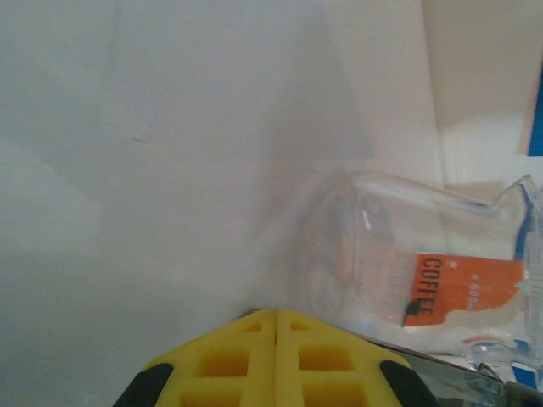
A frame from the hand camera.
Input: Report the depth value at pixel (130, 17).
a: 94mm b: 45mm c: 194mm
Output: a
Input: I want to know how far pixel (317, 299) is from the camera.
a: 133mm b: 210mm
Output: b
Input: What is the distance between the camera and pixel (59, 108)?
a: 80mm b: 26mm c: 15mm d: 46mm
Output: a
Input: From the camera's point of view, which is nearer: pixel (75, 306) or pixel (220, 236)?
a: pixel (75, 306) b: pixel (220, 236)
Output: a
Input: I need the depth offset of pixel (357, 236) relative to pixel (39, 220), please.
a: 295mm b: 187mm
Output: b
